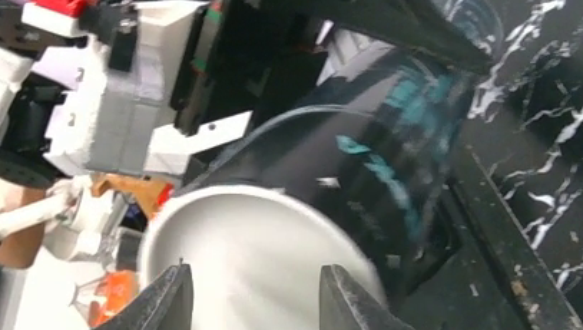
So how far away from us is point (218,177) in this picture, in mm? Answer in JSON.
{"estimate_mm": 159}
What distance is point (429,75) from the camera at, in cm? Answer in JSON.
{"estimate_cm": 26.4}
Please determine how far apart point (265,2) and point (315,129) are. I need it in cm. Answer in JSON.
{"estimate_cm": 8.2}
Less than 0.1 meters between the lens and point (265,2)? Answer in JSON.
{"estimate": false}
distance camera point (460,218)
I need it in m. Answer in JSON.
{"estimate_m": 0.485}
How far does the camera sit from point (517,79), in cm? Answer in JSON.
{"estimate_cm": 48.1}
